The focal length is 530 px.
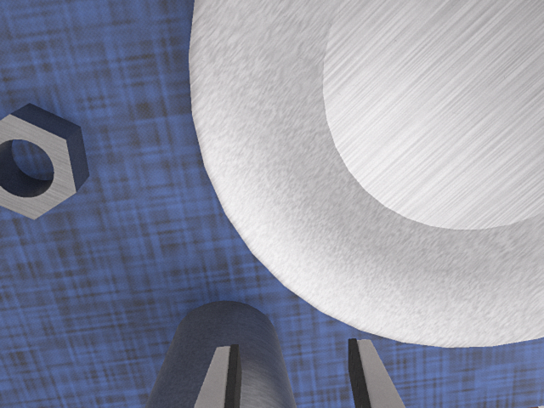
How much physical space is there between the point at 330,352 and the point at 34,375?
154mm

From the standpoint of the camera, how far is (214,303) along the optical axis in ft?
0.859

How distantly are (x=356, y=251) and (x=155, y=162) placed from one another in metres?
0.098

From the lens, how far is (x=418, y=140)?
9.08 inches

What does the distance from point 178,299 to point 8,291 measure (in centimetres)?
8.1

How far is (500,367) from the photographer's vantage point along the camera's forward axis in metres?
0.287

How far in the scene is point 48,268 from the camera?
0.252 meters

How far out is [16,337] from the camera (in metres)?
0.267

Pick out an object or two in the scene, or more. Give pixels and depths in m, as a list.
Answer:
- nut [60, 151]: 0.210 m
- plate [383, 156]: 0.233 m

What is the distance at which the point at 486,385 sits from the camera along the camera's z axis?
291 mm

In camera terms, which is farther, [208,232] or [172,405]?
[208,232]

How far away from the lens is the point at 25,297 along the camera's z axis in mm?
258

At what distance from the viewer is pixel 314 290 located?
0.778ft

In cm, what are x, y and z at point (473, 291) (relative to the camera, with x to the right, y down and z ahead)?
(9.5, 4.1, 25.0)

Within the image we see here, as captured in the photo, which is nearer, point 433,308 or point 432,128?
point 432,128

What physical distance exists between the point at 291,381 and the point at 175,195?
0.396 ft

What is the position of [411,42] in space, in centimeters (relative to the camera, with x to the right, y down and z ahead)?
(5.6, -6.5, 21.4)

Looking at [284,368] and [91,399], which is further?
[91,399]
